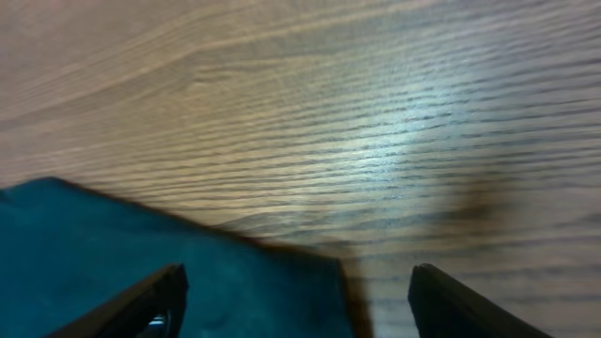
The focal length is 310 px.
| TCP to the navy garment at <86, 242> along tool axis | 0.113 m |
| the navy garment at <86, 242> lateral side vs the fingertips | Left |
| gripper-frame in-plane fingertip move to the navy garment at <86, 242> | Left 0.161 m / down 0.076 m |
